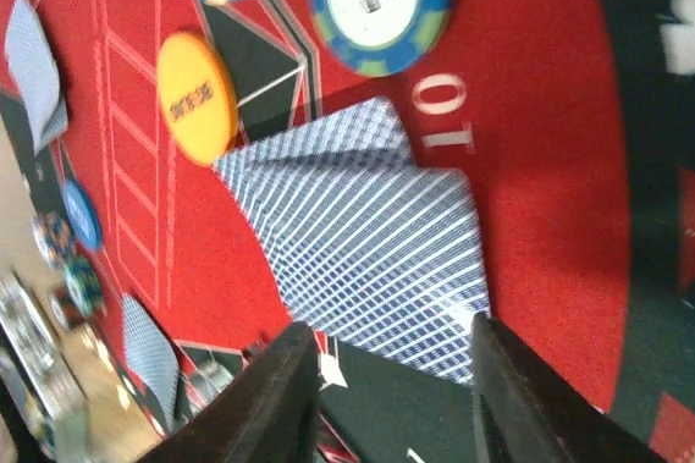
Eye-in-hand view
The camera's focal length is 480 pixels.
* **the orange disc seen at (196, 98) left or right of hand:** Left
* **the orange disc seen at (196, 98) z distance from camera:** 17.1 centimeters
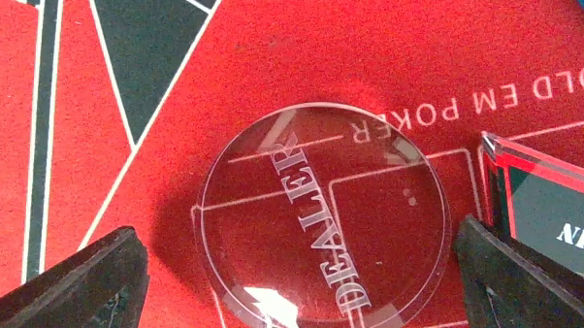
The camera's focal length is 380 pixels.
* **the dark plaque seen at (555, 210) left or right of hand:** Right
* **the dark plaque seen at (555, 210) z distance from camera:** 8.6 centimeters
